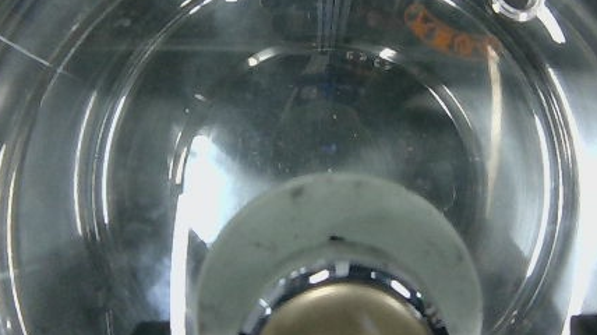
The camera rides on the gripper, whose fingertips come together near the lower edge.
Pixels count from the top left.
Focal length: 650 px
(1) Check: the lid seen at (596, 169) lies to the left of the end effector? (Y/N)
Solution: N
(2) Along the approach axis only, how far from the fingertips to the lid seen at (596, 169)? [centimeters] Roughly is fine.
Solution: The lid seen at (596, 169) is 7 cm ahead.
